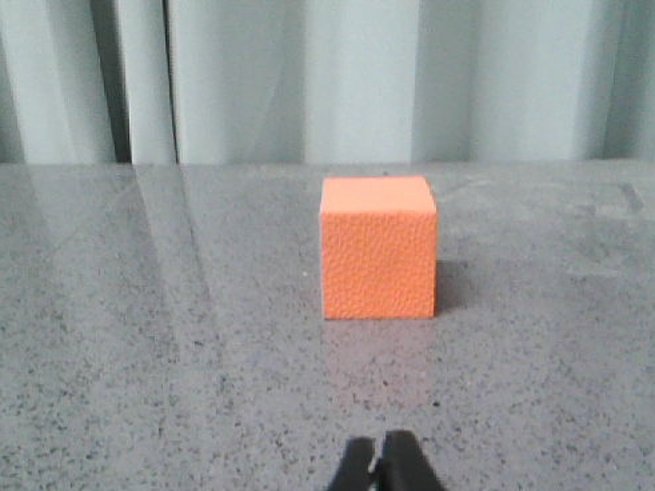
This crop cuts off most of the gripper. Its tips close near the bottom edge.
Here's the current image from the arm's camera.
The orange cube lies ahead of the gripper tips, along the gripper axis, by 22.3 cm.
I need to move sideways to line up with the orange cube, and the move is 0.5 cm to the left.
